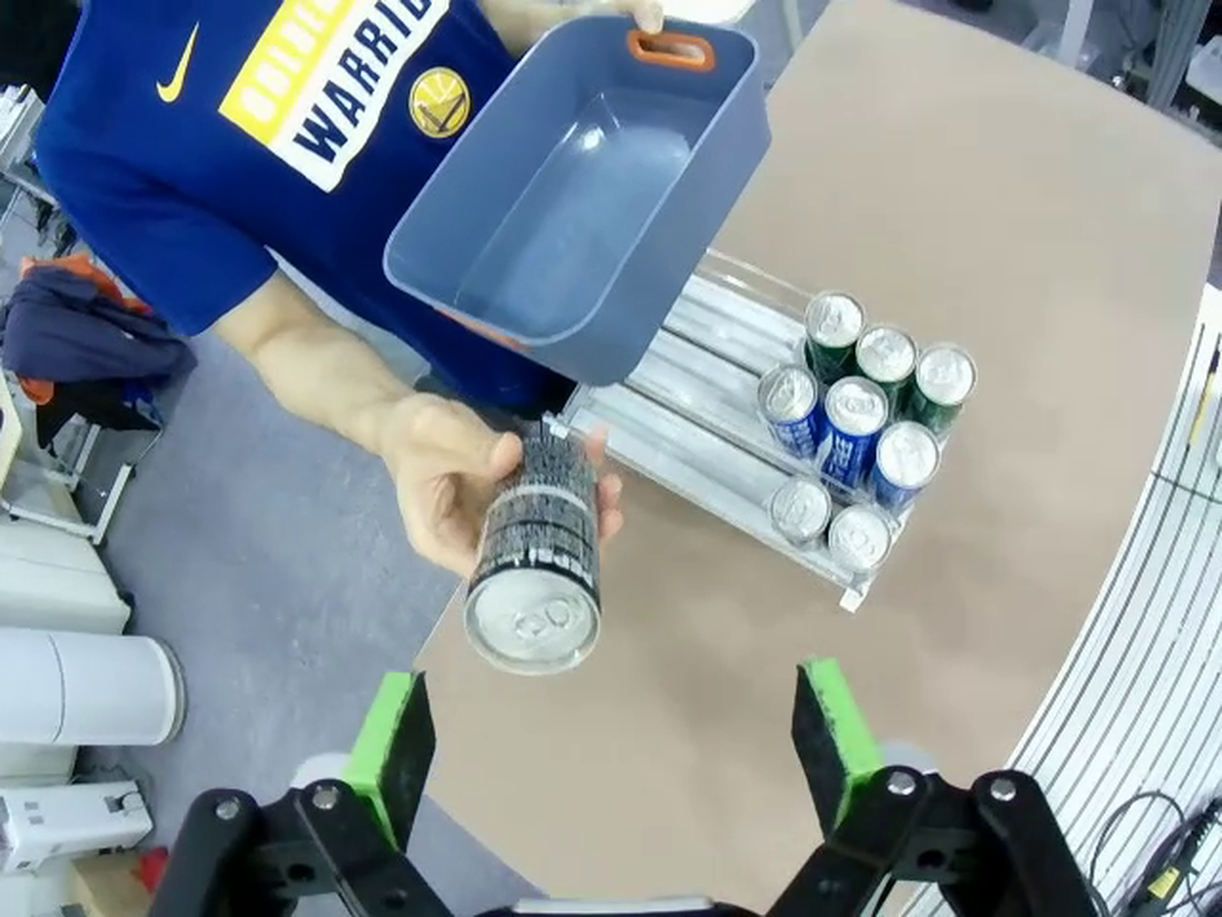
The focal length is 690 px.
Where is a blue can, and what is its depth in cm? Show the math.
Position in the image: (854, 411)
Edges: (824, 428), (877, 438)
Size in the image = sqrt((877 - 824)^2 + (438 - 428)^2) = 54 px
Actual size: about 4.4 cm
Distance = focal length * actual size / size in the image = 690 * 4.4 / 54 = 56.2 cm
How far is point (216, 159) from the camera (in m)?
0.430
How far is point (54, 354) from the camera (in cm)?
163.1
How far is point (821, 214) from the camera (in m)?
0.725
